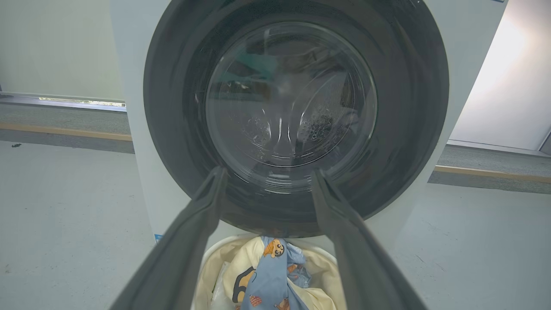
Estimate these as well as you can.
Euclidean distance the spot at <80, 133> to the clothes located at <271, 280>: 57 in
farther from camera (the spot at <80, 133> vs the clothes located at <271, 280>): The spot at <80, 133>
the door located at <296, 99> camera depth: 16 in
the spot at <345, 161> range from camera: 17 in
estimated depth of the spot at <189, 45>: 13 in
more distant of the spot at <412, 48> / the spot at <212, 123>: The spot at <212, 123>
depth at the spot at <433, 237>: 33 in
